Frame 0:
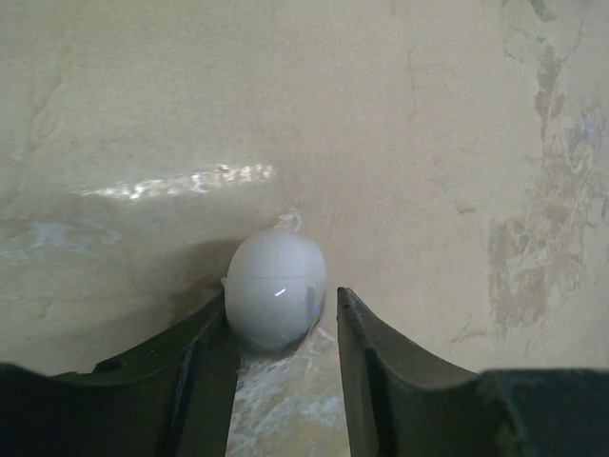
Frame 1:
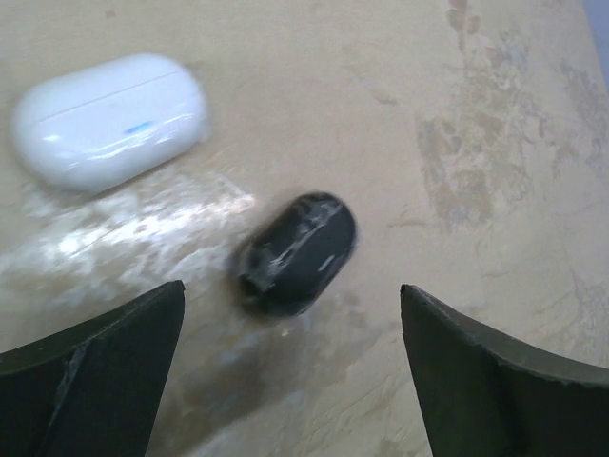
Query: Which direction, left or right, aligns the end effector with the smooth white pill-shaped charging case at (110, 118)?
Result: left
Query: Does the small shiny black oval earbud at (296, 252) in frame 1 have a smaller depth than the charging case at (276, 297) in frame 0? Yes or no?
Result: no
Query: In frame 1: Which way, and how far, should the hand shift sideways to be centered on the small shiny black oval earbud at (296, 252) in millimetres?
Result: 2 millimetres to the right
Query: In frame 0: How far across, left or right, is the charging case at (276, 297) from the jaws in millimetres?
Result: 3 millimetres to the left
